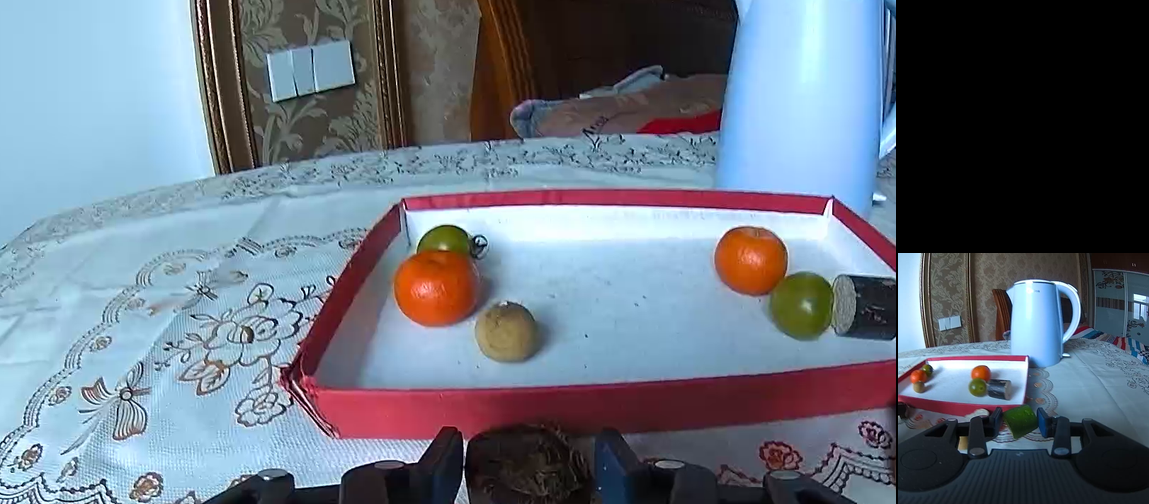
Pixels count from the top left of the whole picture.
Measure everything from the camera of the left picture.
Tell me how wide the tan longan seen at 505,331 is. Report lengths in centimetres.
Maybe 2.9 centimetres.
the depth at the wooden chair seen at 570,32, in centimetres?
The wooden chair seen at 570,32 sits about 126.2 centimetres away.
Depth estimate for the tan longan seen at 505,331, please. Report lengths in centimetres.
Close to 23.4 centimetres.
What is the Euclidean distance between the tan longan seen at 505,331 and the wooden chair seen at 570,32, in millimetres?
It's about 1277 millimetres.
